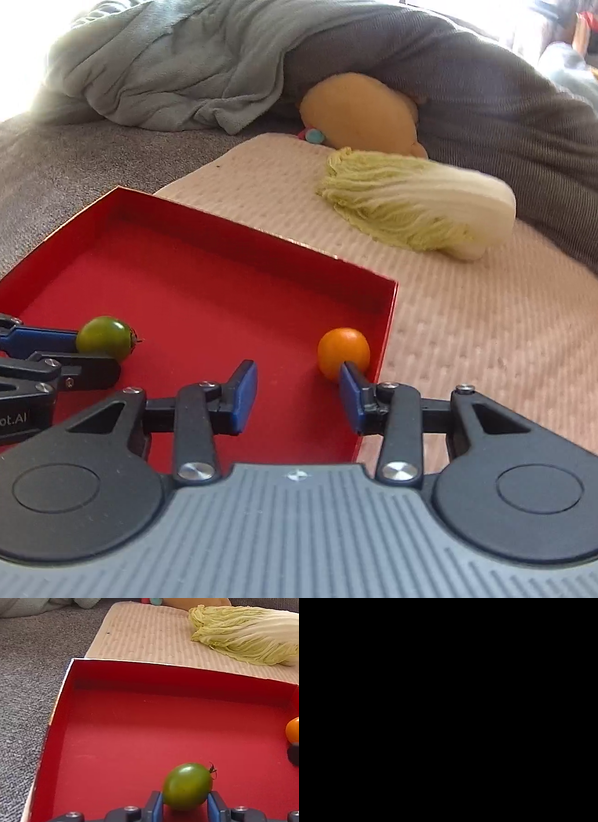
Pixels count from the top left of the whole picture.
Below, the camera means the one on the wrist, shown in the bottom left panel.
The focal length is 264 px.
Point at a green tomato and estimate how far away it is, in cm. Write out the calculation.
Pixel: (186, 786)
Endpoints: (163, 784), (211, 789)
Size in the image = sqrt((211 - 163)**2 + (789 - 784)**2) = 48 px
Physical size ~ 2.8 cm
Distance = focal length * physical size / size in the image = 264 * 2.8 / 48 = 15.4 cm
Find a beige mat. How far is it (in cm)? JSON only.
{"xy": [151, 633], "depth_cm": 35.0}
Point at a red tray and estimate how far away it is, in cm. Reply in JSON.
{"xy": [122, 742], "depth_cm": 20.3}
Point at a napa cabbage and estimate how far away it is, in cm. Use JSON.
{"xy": [254, 634], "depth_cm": 34.3}
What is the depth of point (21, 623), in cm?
33.4
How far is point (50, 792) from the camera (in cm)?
14.9
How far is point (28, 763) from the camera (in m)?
0.174
